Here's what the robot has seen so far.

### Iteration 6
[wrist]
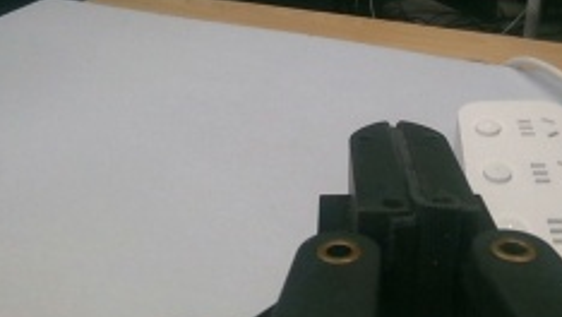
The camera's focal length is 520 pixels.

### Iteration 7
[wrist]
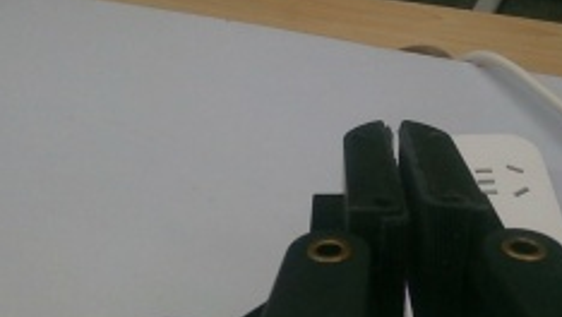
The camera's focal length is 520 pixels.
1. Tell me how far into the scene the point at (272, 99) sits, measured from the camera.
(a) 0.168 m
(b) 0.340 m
(b)
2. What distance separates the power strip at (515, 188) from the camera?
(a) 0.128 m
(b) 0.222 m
(b)
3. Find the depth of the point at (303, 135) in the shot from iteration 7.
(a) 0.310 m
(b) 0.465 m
(a)
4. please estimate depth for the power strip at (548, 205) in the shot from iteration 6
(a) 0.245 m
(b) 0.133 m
(a)
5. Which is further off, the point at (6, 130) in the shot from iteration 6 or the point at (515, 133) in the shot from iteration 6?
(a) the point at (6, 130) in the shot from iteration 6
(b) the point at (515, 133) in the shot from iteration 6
(a)
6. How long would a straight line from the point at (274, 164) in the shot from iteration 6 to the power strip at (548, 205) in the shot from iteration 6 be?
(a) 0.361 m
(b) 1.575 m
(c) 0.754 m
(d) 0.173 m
(d)
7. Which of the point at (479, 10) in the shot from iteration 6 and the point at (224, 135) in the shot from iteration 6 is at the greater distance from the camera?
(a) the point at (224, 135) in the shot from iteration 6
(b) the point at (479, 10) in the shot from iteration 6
(b)
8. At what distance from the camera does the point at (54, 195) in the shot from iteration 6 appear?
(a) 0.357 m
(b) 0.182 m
(a)
